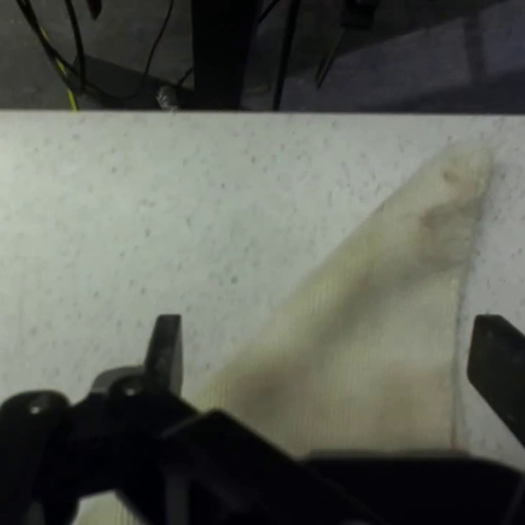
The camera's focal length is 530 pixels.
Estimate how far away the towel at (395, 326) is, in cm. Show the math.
Actual size ~ 7.4 cm
Opposite edges: (324, 259), (458, 386)
Apparent size = sqrt((458 - 324)**2 + (386 - 259)**2) = 185 px
Distance = focal length * actual size / apparent size = 530 * 7.4 / 185 = 21.2 cm
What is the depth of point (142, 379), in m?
0.118
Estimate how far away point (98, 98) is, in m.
1.139
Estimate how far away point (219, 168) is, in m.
0.222
